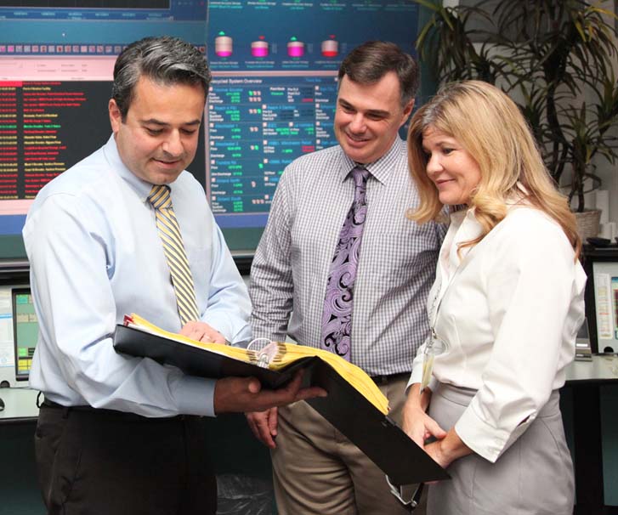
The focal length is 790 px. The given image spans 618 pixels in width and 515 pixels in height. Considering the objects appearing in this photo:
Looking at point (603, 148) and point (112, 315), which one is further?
point (603, 148)

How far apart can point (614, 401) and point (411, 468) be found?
90.7 inches

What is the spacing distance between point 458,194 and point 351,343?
2.04 ft

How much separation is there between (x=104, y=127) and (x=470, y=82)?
1721 millimetres

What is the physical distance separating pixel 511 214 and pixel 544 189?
4.6 inches

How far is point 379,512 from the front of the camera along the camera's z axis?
7.50 ft

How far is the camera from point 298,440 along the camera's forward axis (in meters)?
2.29

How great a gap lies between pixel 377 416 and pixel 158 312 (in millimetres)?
555

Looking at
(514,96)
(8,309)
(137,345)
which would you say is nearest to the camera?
(137,345)

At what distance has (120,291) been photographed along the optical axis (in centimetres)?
162

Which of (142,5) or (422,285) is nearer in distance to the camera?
(422,285)

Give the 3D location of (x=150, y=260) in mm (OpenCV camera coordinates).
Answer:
(-334, 6, 1671)

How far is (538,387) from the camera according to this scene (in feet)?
5.06

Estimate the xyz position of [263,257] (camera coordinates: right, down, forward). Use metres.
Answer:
(-0.14, 0.00, 2.42)

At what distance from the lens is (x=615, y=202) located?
134 inches

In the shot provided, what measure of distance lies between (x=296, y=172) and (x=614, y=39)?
5.88 ft

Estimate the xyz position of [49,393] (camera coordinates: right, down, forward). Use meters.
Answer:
(-0.53, 0.28, 1.63)

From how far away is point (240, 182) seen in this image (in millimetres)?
3209

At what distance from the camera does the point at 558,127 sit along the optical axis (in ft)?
10.4

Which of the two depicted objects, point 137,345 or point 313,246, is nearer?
point 137,345

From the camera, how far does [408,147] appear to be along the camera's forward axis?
1.93 metres

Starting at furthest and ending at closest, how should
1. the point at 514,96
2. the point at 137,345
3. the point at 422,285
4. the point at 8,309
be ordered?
the point at 514,96 → the point at 8,309 → the point at 422,285 → the point at 137,345

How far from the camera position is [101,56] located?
3031mm
